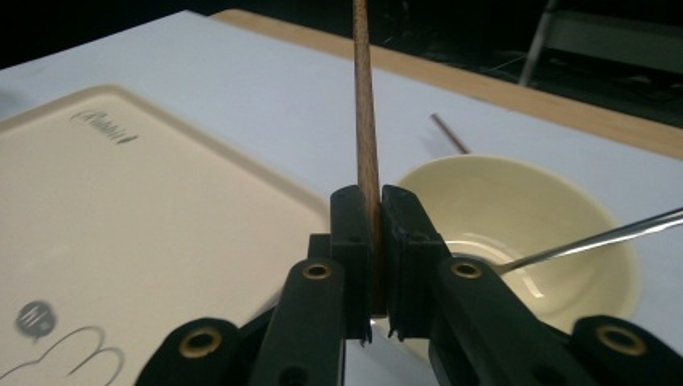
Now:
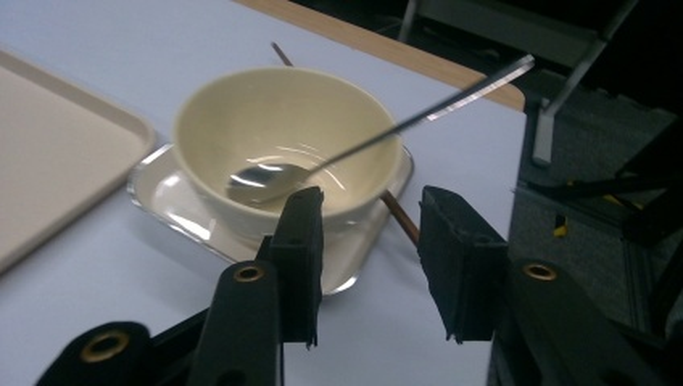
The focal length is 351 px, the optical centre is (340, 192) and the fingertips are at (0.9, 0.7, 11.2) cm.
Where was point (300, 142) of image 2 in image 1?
[485, 232]
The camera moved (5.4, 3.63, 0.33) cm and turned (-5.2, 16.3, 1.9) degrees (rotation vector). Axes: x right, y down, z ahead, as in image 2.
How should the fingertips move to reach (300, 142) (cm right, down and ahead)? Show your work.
Same point in image 1: (485, 232)
Lens distortion: small
Corrected for the turn = (485, 232) rotated by (5.2, -16.3, -1.9) degrees = (378, 195)
Shift in x = 378 - 300 = 78 px
Pixels from centre = 378 - 340 = 38 px
Depth = (focal length × move right - pixels from centre × move ahead) / shift = (351 × 5.4 - 38 × 0.33) / 78 = (1895.4 - 12.54) / 78 = 1882.86 / 78 = 24.1 cm
Right of the camera = (x - centre x) × depth / focal length = (300 - 340) × 24.1 / 351 = -2.7 cm
Down from the camera = (y - centre y) × depth / focal length = (142 - 192) × 24.1 / 351 = -3.4 cm
From the fingertips = (right, down, depth) - fingertips = (-2.7, -3.4, 24.1) - (0.9, 0.7, 11.2) = (-3.6, -4.1, 12.9) cm
Is that point where the fingertips would close? no
